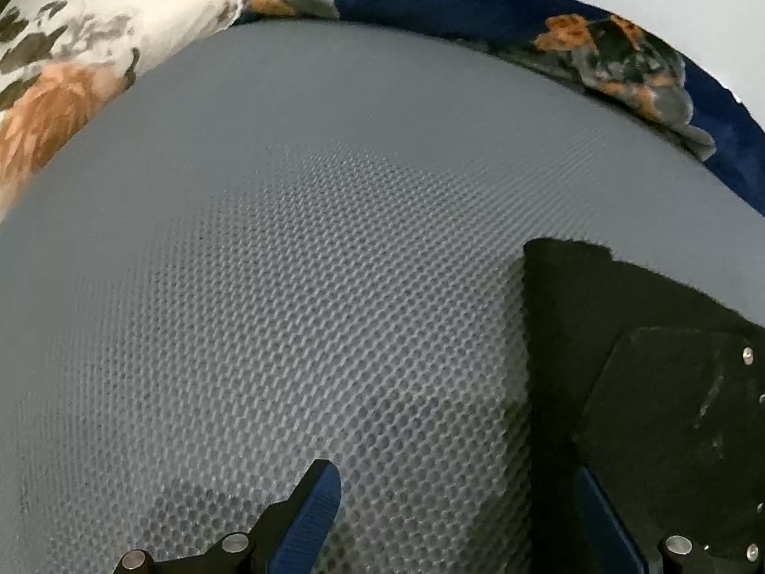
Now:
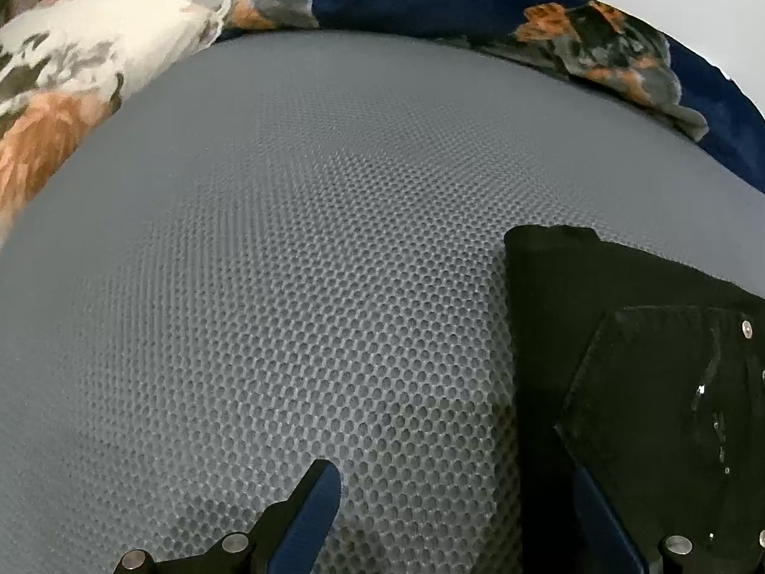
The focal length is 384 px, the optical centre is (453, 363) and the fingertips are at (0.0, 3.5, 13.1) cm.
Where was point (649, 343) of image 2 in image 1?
[658, 363]
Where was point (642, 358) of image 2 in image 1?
[649, 374]
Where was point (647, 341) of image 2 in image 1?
[657, 361]
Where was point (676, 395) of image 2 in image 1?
[680, 413]
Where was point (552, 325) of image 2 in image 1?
[567, 338]
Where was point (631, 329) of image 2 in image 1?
[643, 348]
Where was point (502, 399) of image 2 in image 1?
[513, 406]
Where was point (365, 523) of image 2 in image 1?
[364, 518]
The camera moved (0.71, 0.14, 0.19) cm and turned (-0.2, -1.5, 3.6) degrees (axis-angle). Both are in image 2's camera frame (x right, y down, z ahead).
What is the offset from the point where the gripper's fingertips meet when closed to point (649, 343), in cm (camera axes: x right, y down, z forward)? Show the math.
Match in image 1: (658, 363)
Lens distortion: too large to triangulate
Depth ≈ 14.8 cm
Right of the camera ≈ 8.3 cm
Down from the camera ≈ -0.8 cm
Offset = (right, down, depth) - fingertips = (8.3, -0.8, 14.8) - (0.0, 3.5, 13.1) = (8.3, -4.3, 1.7) cm
Is that point where the fingertips would close? no
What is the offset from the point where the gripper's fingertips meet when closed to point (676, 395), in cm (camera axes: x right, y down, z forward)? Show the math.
Match in image 1: (680, 413)
Lens distortion: too large to triangulate
Depth ≈ 14.0 cm
Right of the camera ≈ 9.2 cm
Down from the camera ≈ 1.4 cm
Offset = (right, down, depth) - fingertips = (9.2, 1.4, 14.0) - (0.0, 3.5, 13.1) = (9.2, -2.1, 0.9) cm
Is that point where the fingertips would close? no
